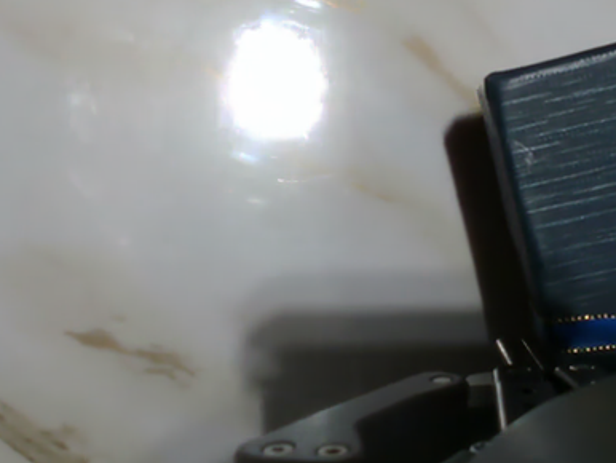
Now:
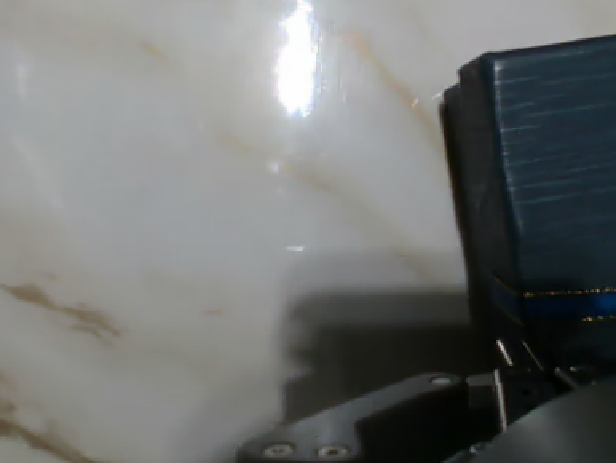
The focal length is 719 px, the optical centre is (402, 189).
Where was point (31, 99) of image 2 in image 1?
[81, 131]
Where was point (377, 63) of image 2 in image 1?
[437, 65]
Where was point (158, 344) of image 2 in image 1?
[234, 378]
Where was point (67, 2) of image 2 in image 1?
[112, 25]
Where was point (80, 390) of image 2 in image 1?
[155, 435]
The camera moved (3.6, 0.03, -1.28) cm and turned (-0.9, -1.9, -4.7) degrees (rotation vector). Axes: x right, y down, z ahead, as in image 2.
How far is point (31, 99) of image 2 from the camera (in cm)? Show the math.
Same point in image 1: (81, 131)
Lens distortion: small
Without the rotation = (81, 131) rotated by (0.9, 1.9, 4.7) degrees = (115, 96)
Shift in x = 115 − 31 = 84 px
Pixels from centre = 115 − 402 = -287 px
Depth = (focal length × move right − pixels from centre × move ahead) ÷ shift = (719 × 3.6 − (-287) × (-1.28)) ÷ 84 = (2588.4 − 367.36) ÷ 84 = 2221.04 ÷ 84 = 26.4 cm
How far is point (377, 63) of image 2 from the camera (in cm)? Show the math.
Same point in image 1: (437, 65)
Lens distortion: small
Without the rotation = (437, 65) rotated by (0.9, 1.9, 4.7) degrees = (472, 57)
Shift in x = 472 − 377 = 95 px
Pixels from centre = 472 − 402 = 70 px
Depth = (focal length × move right − pixels from centre × move ahead) ÷ shift = (719 × 3.6 − 70 × (-1.28)) ÷ 95 = (2588.4 − (-89.6)) ÷ 95 = 2678 ÷ 95 = 28.2 cm
